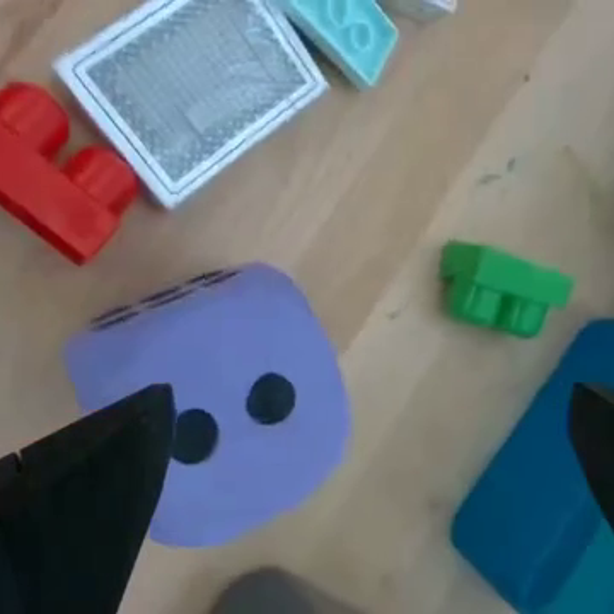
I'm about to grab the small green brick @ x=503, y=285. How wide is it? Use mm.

It's about 38 mm across.

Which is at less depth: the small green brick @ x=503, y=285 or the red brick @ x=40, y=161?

The red brick sits closer.

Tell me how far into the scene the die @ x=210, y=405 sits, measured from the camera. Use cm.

17.0 cm.

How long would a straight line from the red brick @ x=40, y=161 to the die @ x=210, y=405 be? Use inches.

~4.0 in

